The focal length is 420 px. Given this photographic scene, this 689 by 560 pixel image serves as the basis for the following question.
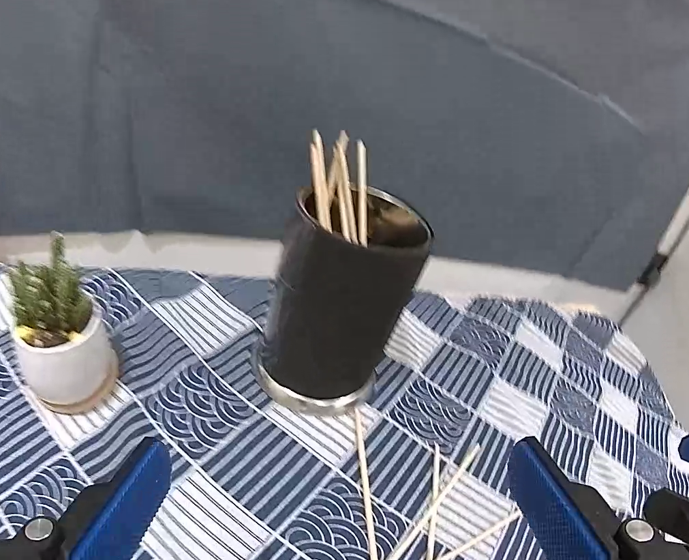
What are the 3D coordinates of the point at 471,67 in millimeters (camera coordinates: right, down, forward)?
(144, -245, 421)

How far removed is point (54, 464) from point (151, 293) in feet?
0.652

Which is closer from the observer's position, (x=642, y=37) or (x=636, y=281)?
(x=642, y=37)

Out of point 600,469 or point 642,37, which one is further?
point 642,37

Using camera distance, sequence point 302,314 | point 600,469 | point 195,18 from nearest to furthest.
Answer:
point 302,314 → point 195,18 → point 600,469

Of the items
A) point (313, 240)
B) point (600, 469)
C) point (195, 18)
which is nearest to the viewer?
point (313, 240)

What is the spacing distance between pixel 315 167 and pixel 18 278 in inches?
9.13

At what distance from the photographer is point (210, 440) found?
0.953 feet

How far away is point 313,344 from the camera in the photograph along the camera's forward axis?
0.307m

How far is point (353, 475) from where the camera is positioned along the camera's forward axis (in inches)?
11.94

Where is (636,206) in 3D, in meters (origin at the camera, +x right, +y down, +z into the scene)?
(0.527, -0.148, 0.622)

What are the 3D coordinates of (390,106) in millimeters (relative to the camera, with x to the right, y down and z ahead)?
(51, -194, 436)

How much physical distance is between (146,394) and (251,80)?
311 mm

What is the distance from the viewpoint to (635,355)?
1.855 ft

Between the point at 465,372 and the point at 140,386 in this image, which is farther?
the point at 465,372

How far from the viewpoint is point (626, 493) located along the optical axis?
35.1 centimetres

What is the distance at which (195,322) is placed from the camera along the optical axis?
38.2 cm

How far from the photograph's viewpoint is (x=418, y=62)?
0.407 metres

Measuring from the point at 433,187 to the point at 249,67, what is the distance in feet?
0.878

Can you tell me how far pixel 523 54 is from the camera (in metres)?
0.420

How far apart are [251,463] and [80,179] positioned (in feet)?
1.172

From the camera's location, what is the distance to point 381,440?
33.9 centimetres

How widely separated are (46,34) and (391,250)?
0.399 m
